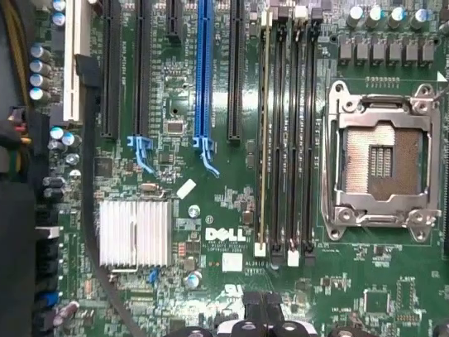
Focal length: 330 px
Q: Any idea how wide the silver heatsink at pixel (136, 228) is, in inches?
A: Around 1.8 in, I'd say.
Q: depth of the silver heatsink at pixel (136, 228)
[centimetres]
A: Its depth is about 21.0 cm.
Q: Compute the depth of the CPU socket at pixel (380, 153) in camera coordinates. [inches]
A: Looks like 8.3 in.
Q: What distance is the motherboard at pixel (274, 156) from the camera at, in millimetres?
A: I'd estimate 211 mm.
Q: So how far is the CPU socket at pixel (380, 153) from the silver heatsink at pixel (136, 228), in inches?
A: I'd say 6.5 in.
